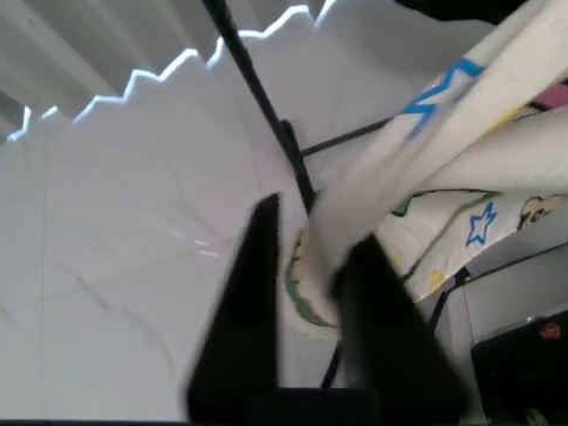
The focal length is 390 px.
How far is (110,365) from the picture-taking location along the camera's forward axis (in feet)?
3.54

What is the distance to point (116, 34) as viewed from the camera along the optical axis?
1.19 metres

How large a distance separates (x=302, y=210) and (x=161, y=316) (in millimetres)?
513

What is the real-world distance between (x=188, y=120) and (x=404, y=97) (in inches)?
27.14

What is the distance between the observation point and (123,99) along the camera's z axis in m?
1.35

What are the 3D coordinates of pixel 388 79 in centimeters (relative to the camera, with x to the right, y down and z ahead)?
(32.0, -40.5, 117.2)

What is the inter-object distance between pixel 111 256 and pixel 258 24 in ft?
2.98

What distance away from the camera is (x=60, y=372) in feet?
3.61

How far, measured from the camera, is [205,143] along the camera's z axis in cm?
123.7

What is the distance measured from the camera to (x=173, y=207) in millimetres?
1195

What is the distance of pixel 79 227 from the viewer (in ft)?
4.10

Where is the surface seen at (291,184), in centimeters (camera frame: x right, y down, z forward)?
(2.4, -8.5, 113.4)

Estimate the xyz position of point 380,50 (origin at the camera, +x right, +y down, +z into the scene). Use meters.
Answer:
(0.303, -0.510, 1.206)

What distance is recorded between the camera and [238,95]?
1267mm

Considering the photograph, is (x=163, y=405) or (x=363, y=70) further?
(x=363, y=70)

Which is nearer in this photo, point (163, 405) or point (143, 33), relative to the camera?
point (163, 405)

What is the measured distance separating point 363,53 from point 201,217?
2.373ft

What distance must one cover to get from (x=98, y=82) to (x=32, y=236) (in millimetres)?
580

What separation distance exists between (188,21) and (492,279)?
3.692 feet

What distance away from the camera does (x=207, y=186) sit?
3.908 feet

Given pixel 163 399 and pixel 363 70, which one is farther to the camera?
pixel 363 70
